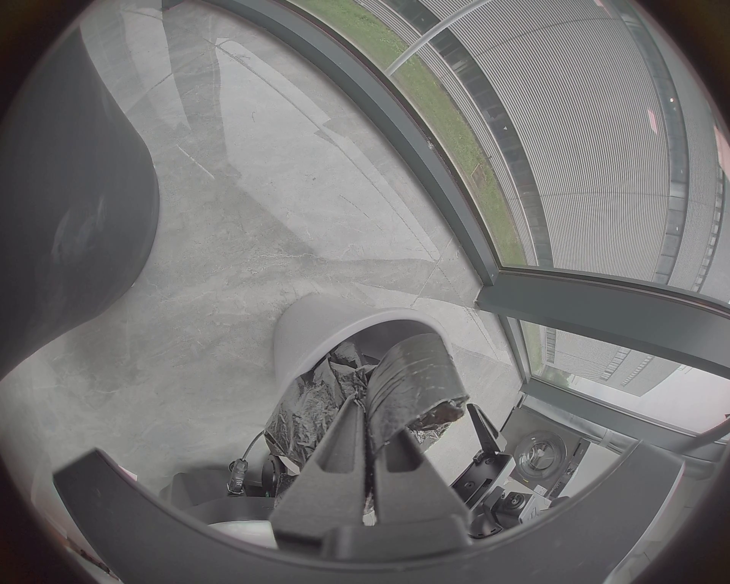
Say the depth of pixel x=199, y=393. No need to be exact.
Approx. 11 in
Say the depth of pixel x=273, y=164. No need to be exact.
Approx. 11 in
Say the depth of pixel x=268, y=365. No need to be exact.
Approx. 14 in
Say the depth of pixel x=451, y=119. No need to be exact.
Approx. 13 in
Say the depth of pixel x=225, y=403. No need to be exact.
Approx. 12 in
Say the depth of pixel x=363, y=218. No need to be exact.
Approx. 16 in
